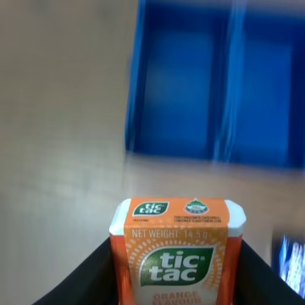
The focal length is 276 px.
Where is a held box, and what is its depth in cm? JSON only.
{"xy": [178, 246], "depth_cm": 6.9}
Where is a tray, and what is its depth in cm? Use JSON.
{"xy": [277, 101], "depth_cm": 33.6}
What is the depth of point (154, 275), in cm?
7.3
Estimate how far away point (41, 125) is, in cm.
32.0
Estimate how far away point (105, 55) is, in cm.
33.5
